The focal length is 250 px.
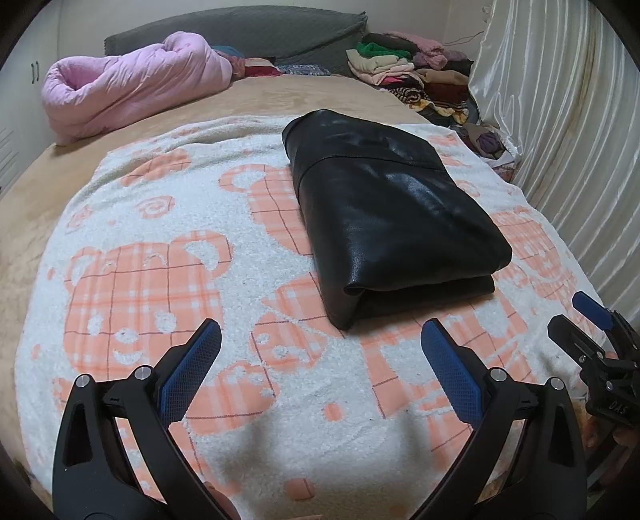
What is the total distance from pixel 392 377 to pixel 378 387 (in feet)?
0.052

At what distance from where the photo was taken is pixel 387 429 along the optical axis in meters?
0.144

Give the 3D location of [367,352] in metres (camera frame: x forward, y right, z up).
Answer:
(0.190, 0.040, -0.081)

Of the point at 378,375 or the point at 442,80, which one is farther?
the point at 442,80

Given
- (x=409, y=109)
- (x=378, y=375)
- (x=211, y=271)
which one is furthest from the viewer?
(x=409, y=109)

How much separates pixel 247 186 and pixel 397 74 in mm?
1520

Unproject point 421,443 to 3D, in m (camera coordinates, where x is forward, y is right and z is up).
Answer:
(0.135, 0.080, -0.147)

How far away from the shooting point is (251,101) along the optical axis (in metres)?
0.719

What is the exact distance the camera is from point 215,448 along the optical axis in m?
0.120

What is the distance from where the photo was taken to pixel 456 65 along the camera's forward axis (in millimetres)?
1195

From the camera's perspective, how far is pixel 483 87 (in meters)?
1.174

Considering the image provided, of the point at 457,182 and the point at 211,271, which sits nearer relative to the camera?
the point at 211,271

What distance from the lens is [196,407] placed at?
0.138 metres

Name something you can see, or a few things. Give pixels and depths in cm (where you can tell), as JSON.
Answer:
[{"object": "black leather garment", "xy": [388, 211], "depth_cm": 19.7}, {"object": "pale curtain", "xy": [560, 119]}, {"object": "rolled pink quilt", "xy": [132, 83]}, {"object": "grey headboard", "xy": [248, 31]}]

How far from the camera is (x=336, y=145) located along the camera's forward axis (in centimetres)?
25.6

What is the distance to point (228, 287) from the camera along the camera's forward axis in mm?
219

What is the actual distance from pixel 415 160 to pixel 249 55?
71.76 inches

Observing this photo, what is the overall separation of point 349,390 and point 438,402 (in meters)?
0.080
